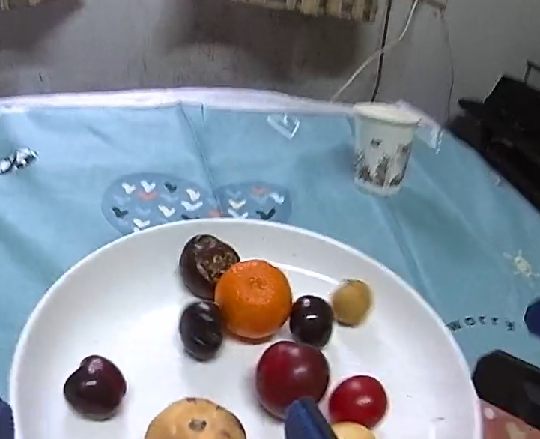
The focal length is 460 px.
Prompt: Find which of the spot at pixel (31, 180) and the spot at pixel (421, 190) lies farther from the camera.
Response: the spot at pixel (421, 190)

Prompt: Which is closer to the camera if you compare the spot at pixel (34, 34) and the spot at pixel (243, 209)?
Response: the spot at pixel (243, 209)

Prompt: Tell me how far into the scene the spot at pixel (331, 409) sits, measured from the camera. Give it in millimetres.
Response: 227 mm

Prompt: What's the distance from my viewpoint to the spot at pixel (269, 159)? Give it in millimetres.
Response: 486 mm

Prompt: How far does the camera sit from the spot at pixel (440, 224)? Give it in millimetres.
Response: 453 mm

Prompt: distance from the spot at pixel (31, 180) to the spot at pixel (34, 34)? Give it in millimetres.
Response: 677 mm

